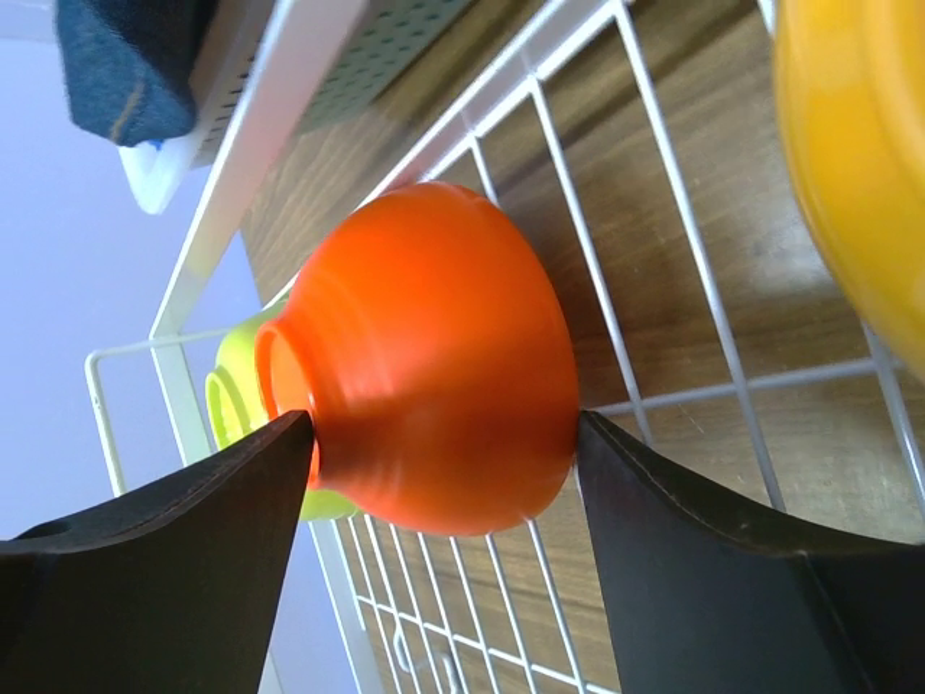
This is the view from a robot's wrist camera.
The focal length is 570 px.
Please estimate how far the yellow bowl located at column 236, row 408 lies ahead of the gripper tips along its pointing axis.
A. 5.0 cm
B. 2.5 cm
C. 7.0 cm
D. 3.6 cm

A.

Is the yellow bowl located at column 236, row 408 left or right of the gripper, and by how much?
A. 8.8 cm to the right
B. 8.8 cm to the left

B.

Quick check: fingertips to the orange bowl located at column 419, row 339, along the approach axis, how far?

0.8 cm

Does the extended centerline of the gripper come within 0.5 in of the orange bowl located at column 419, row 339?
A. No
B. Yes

A.

